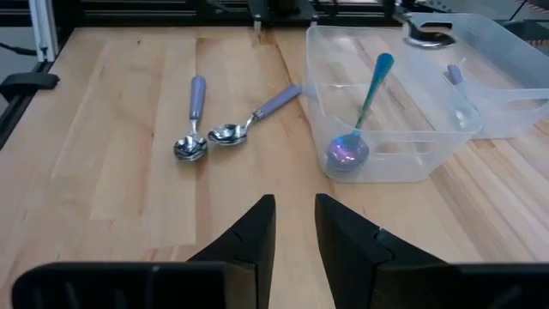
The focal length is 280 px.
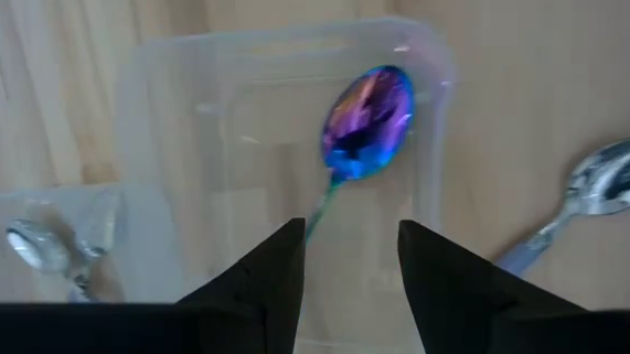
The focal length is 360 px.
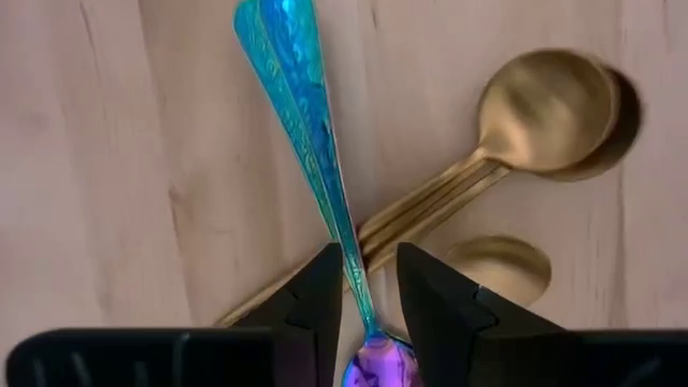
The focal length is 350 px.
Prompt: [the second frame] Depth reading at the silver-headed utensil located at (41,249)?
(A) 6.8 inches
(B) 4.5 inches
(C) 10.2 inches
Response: (C) 10.2 inches

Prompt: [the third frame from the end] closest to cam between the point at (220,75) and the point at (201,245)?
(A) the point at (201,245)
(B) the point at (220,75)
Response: (A) the point at (201,245)

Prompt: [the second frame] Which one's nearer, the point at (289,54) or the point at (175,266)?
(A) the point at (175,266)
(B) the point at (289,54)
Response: (B) the point at (289,54)

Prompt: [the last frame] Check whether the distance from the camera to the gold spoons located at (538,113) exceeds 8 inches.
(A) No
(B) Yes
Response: (A) No

